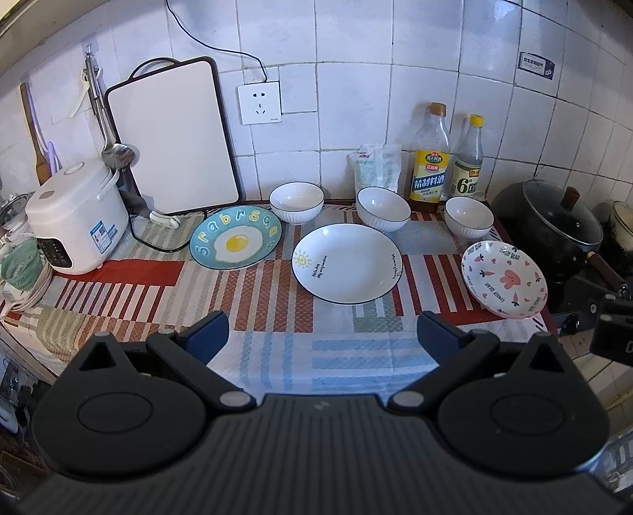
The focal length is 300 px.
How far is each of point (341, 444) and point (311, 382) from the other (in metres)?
0.398

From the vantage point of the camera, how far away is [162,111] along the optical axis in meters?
0.532

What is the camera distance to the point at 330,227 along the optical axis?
60.0 cm

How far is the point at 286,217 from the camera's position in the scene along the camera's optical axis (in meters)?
0.615

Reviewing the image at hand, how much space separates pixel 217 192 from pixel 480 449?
72.8cm

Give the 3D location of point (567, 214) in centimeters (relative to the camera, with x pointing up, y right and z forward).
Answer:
(7.1, 56.8, 48.9)

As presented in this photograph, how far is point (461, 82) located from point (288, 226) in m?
0.512

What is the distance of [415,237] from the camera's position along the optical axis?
620mm

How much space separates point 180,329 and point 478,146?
0.719 metres

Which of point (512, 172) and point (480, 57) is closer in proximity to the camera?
point (480, 57)

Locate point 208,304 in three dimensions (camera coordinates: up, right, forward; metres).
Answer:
(-0.107, -0.203, 0.506)

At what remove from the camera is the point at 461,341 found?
9.4 centimetres

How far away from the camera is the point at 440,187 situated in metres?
0.630

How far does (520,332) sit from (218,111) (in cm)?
74.3

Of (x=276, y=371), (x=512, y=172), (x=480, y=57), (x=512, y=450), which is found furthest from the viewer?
(x=512, y=172)

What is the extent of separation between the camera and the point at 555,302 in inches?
20.16

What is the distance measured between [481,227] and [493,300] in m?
0.189

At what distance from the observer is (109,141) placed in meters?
0.533

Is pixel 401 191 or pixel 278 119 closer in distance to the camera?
pixel 278 119

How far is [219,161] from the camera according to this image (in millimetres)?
635

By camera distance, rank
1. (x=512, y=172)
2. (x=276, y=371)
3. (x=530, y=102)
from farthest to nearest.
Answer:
1. (x=512, y=172)
2. (x=530, y=102)
3. (x=276, y=371)

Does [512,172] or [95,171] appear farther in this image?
[512,172]

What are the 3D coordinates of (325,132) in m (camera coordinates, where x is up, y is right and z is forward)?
(0.251, 0.015, 0.618)
